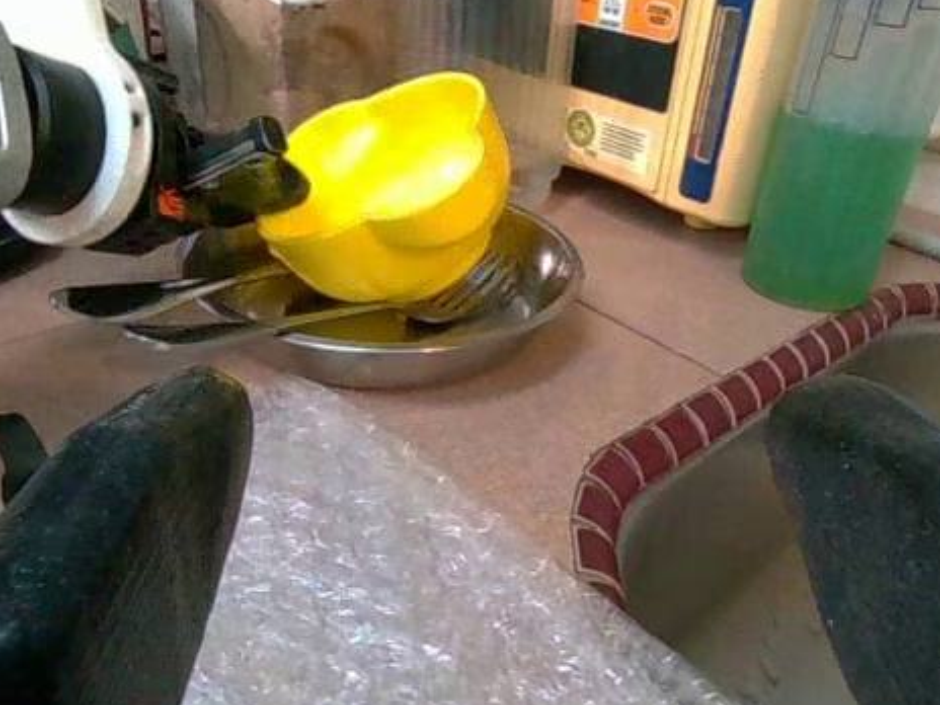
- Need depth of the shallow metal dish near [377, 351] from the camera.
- 0.271 meters.
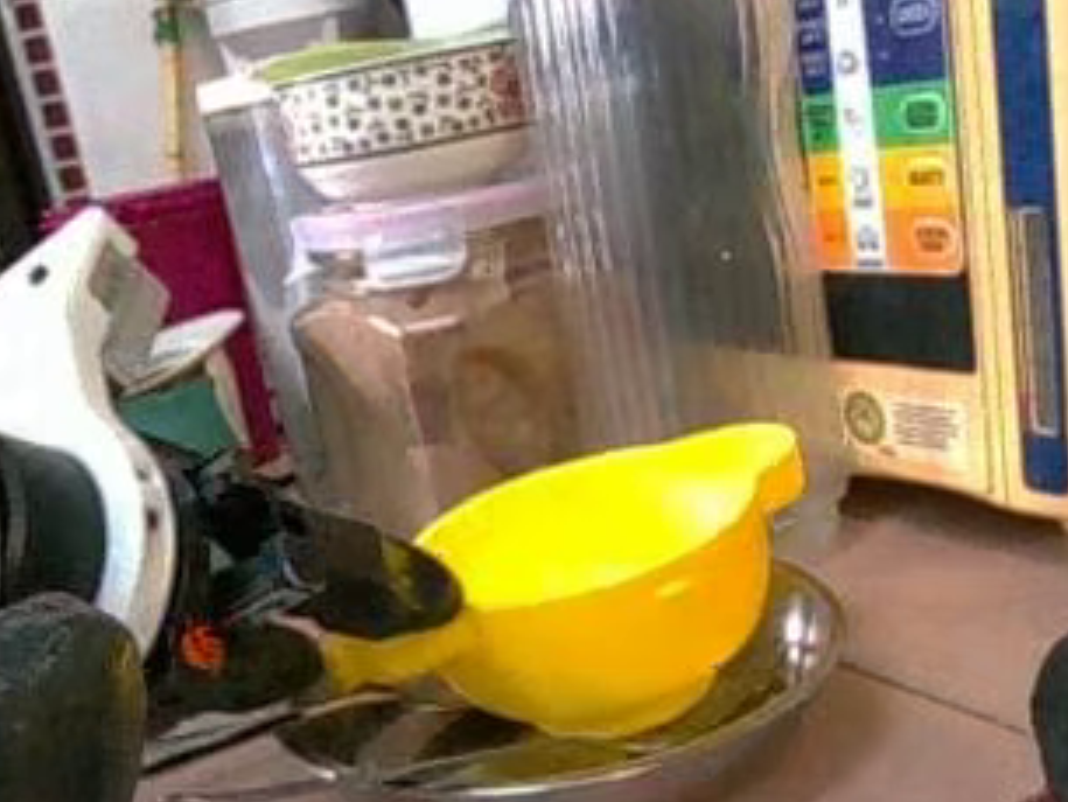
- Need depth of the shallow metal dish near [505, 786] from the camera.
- 0.337 meters.
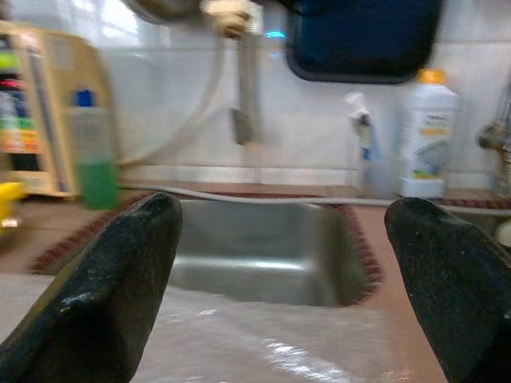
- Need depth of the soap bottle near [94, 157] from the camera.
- 0.517 meters.
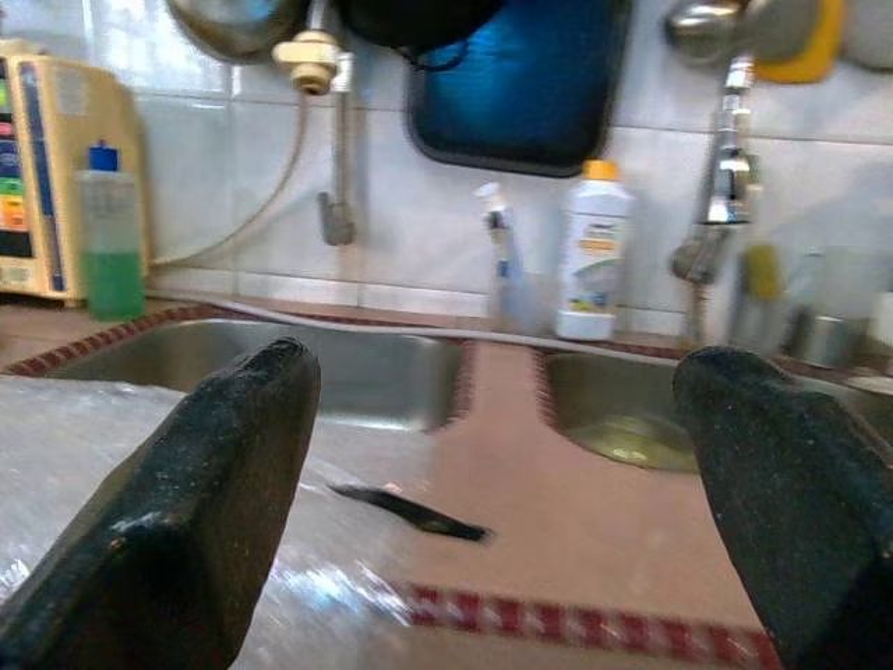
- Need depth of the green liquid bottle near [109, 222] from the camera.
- 0.626 meters.
